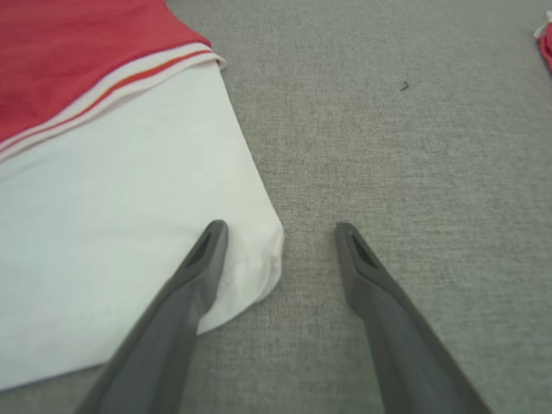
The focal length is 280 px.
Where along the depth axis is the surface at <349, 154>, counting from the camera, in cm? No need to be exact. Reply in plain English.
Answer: As far as I can tell, the surface at <349, 154> is 12 centimetres from the camera.
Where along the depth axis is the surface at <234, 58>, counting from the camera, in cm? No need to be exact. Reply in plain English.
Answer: As far as I can tell, the surface at <234, 58> is 16 centimetres from the camera.
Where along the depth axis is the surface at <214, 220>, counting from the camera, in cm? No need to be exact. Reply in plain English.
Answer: As far as I can tell, the surface at <214, 220> is 10 centimetres from the camera.
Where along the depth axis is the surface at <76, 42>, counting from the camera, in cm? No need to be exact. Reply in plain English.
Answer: As far as I can tell, the surface at <76, 42> is 13 centimetres from the camera.
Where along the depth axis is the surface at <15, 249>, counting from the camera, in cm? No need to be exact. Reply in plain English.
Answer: As far as I can tell, the surface at <15, 249> is 9 centimetres from the camera.
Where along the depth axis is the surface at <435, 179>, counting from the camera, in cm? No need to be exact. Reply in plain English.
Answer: As far as I can tell, the surface at <435, 179> is 12 centimetres from the camera.
